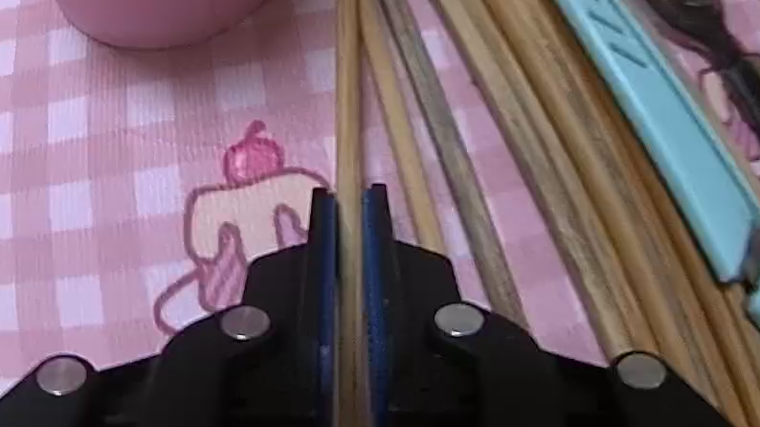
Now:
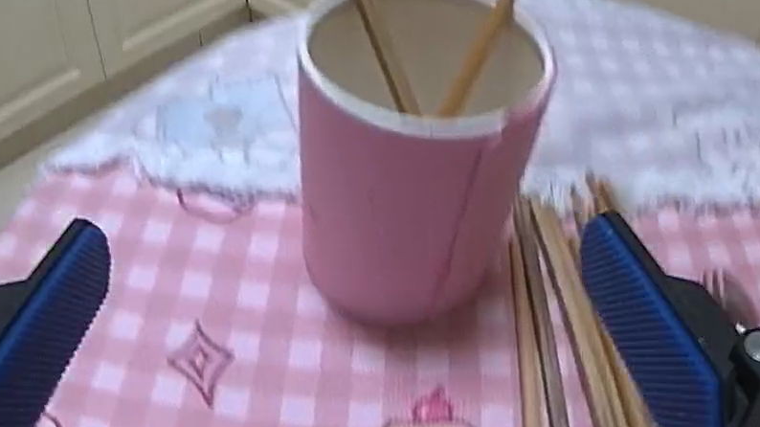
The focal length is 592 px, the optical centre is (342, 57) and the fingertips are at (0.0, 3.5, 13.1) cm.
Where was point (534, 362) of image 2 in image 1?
[390, 55]
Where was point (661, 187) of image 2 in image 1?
out of view
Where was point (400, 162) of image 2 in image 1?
out of view
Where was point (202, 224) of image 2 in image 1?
out of view
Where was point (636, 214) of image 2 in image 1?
out of view
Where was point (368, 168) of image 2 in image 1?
out of view
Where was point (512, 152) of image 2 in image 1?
out of view
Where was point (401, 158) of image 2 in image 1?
out of view
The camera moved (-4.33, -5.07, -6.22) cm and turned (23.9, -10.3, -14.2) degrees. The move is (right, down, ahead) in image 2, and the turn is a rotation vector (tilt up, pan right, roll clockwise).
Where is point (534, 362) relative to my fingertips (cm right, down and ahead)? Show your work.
Same point in image 1: (390, 55)
Lens distortion: too large to triangulate
Depth by eye ≈ 19.8 cm
Right of the camera ≈ 7.4 cm
Down from the camera ≈ 11.8 cm
Offset = (right, down, depth) - fingertips = (7.4, 11.8, 19.8) - (0.0, 3.5, 13.1) = (7.4, 8.3, 6.7) cm
Is that point where the fingertips would close? no
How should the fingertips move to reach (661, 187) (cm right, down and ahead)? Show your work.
Same point in image 1: out of view, so can't triangulate
Depth by eye ≈ 26.4 cm
Right of the camera ≈ 16.2 cm
Down from the camera ≈ 6.6 cm
Offset = (right, down, depth) - fingertips = (16.2, 6.6, 26.4) - (0.0, 3.5, 13.1) = (16.2, 3.1, 13.3) cm
Is that point where the fingertips would close? no
